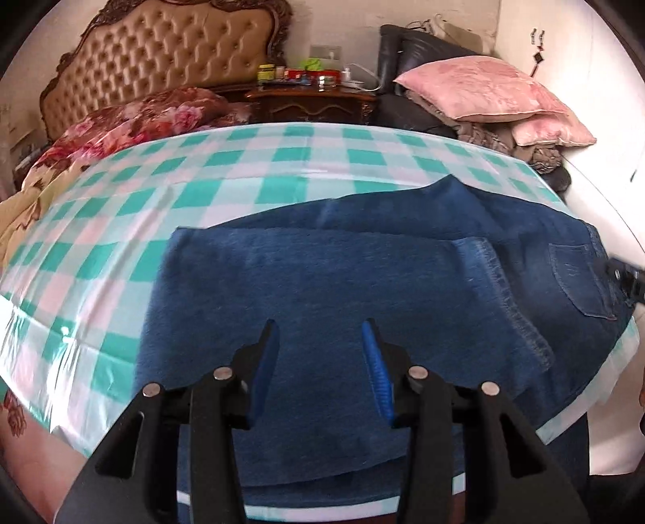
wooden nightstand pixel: (311, 101)
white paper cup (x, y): no white paper cup in this image
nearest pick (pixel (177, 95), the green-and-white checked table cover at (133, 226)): green-and-white checked table cover at (133, 226)
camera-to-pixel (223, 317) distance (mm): 156
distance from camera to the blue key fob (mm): no blue key fob visible
